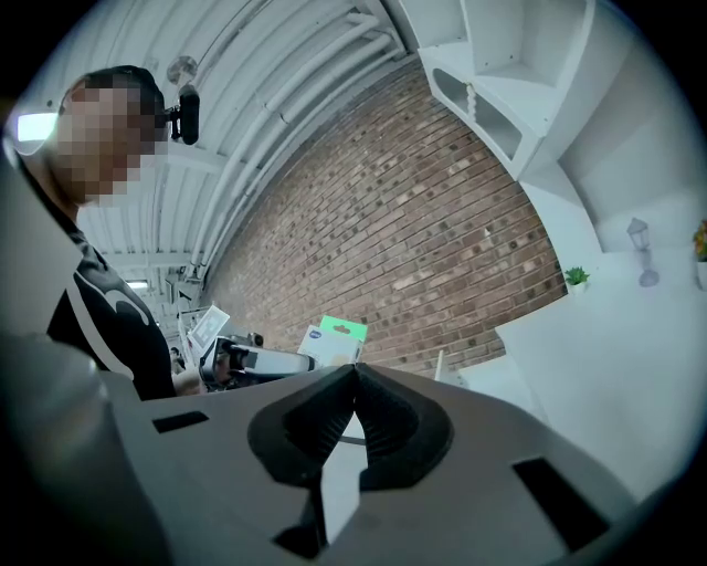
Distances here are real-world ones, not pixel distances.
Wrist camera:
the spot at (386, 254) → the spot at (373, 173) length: 0.516m
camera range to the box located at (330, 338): 0.185m
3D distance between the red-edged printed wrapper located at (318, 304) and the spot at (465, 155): Can't see any red-edged printed wrapper
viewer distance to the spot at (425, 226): 0.794m
